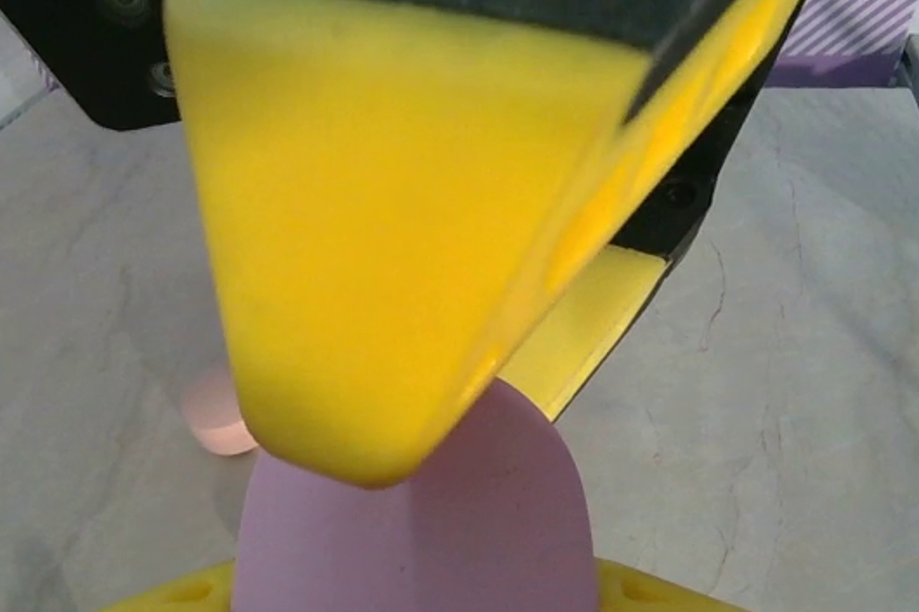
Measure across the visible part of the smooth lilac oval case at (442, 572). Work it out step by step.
Actual size ≈ 3.8 cm
Opposite edges: (236, 572), (595, 572)
Size in the image = 595 − 236 = 359 px
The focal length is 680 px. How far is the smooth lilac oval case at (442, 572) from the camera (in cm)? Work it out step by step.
Depth = focal length × actual size / size in the image = 680 × 3.8 / 359 = 7.2 cm
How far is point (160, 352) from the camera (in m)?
0.362
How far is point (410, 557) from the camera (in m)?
0.071
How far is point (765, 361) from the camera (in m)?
0.299
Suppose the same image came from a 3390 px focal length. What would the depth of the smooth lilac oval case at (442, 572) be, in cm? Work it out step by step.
Depth = focal length × actual size / size in the image = 3390 × 3.8 / 359 = 35.9 cm
